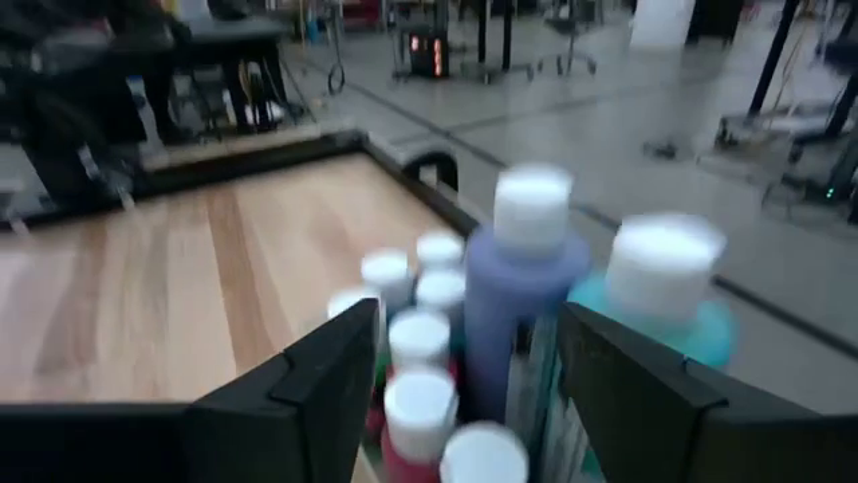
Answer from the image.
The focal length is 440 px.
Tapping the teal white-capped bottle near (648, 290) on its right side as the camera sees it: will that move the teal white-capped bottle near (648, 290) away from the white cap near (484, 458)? no
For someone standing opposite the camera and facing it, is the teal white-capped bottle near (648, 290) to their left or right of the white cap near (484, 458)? left
